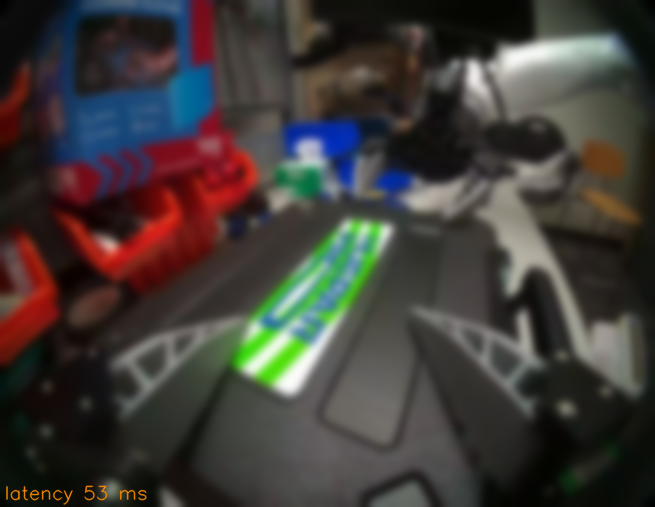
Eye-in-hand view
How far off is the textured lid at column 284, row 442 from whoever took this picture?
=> around 73 millimeters
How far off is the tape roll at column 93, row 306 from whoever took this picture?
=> around 291 millimeters
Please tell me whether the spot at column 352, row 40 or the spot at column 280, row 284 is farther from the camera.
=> the spot at column 352, row 40
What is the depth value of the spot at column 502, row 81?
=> around 271 millimeters
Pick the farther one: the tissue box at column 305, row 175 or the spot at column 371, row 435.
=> the tissue box at column 305, row 175
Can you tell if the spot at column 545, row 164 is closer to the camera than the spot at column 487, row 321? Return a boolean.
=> false
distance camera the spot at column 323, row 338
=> around 109 millimeters
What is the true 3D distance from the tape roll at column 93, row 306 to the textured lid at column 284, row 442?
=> around 380 millimeters
